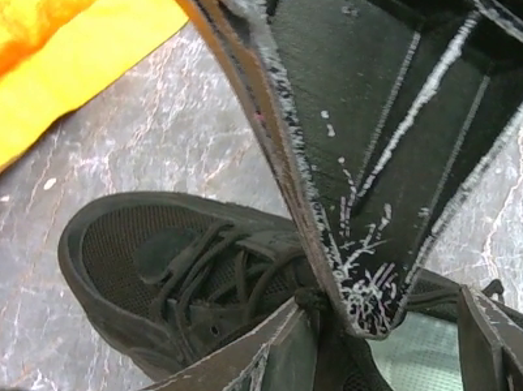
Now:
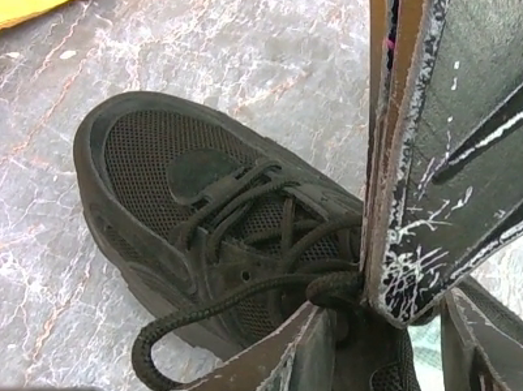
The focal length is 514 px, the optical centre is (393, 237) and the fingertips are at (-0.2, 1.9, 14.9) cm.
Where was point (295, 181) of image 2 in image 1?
[245, 234]
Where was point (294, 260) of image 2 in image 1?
[255, 304]
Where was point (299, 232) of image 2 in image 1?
[252, 278]
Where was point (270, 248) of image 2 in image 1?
[232, 299]
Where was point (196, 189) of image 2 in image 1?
[162, 267]
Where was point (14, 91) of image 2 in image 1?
[13, 230]
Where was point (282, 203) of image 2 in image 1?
[236, 257]
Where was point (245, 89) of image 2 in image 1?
[208, 164]
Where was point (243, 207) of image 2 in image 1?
[204, 270]
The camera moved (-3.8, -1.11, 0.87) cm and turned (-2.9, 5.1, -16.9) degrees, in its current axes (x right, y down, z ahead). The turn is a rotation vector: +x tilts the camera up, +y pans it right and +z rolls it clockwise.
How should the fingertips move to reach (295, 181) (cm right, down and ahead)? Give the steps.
Same point in image 1: (245, 234)
Lens distortion: small
Corrected for the turn = (245, 234) rotated by (2.9, -5.1, 16.9) degrees = (205, 157)
Parallax in x = 205 - 295 = -90 px
Pixels from centre = 205 - 393 = -188 px
Depth = (focal length × move right - pixels from centre × move ahead) / parallax = (514 × (-3.8) - (-188) × 0.87) / (-90) = (-1953.2 - (-163.56)) / (-90) = -1789.64 / (-90) = 19.9 cm
Right of the camera = (x - centre x) × depth / focal length = (295 - 393) × 19.9 / 514 = -3.8 cm
Down from the camera = (y - centre y) × depth / focal length = (181 - 237) × 19.9 / 514 = -2.2 cm
Offset = (right, down, depth) - fingertips = (-3.8, -2.2, 19.9) - (-0.2, 1.9, 14.9) = (-3.6, -4.1, 5.0) cm
Between the fingers? no
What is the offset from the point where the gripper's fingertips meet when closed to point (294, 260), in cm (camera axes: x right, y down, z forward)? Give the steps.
Same point in image 1: (255, 304)
Lens distortion: small
Corrected for the turn = (255, 304) rotated by (2.9, -5.1, 16.9) degrees = (196, 229)
Parallax in x = 196 - 294 = -98 px
Pixels from centre = 196 - 393 = -197 px
Depth = (focal length × move right - pixels from centre × move ahead) / parallax = (514 × (-3.8) - (-197) × 0.87) / (-98) = (-1953.2 - (-171.39)) / (-98) = -1781.81 / (-98) = 18.2 cm
Right of the camera = (x - centre x) × depth / focal length = (294 - 393) × 18.2 / 514 = -3.5 cm
Down from the camera = (y - centre y) × depth / focal length = (260 - 237) × 18.2 / 514 = 0.8 cm
Offset = (right, down, depth) - fingertips = (-3.5, 0.8, 18.2) - (-0.2, 1.9, 14.9) = (-3.3, -1.1, 3.3) cm
Between the fingers? no
